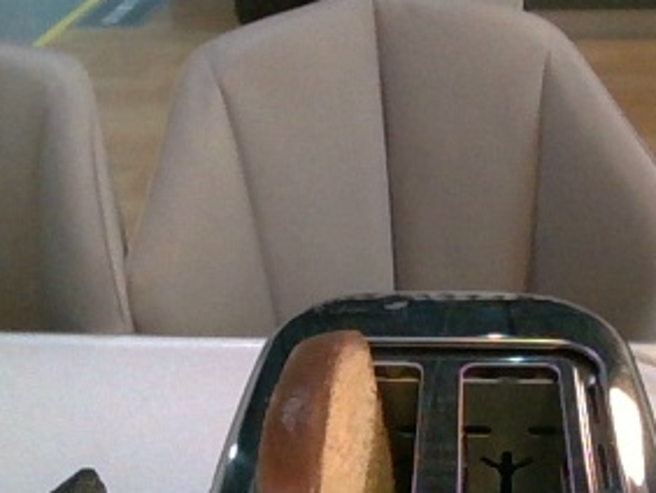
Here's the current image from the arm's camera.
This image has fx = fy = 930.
Query: what is distance of the spot at pixel (522, 361) to the camera
Give it in meters.
Result: About 0.352m
Query: Please tell me the depth of the spot at pixel (231, 126) as seen from the camera. Give it in meters.
Result: About 0.836m
Query: How far away does the spot at pixel (357, 215) sit from the point where this was shot (meters)?
Result: About 0.883m
Query: Give the depth of the spot at pixel (210, 45) relative to the camera. Give it in meters.
Result: About 0.854m
Query: distance from camera to the spot at pixel (547, 52) (meters)?
Result: About 0.846m
Query: What's the distance to the spot at pixel (366, 5) from the camera position (meters)?
Result: About 0.875m
